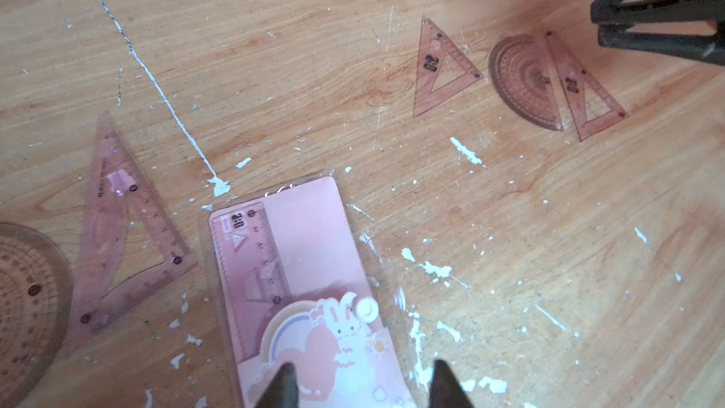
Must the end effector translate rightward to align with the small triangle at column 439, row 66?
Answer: Yes
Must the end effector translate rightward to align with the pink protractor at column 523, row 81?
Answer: Yes
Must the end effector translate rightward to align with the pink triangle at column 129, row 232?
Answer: No
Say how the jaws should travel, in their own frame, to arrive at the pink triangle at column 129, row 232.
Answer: In the end effector's own frame, reaching the pink triangle at column 129, row 232 takes a move of 0.130 metres left, 0.023 metres down and 0.099 metres forward.
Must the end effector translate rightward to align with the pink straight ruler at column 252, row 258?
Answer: No
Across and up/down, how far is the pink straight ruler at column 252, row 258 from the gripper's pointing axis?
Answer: Move the gripper 0.062 metres left and 0.038 metres down.
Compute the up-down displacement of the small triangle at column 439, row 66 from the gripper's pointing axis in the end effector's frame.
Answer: The small triangle at column 439, row 66 is 0.039 metres up.
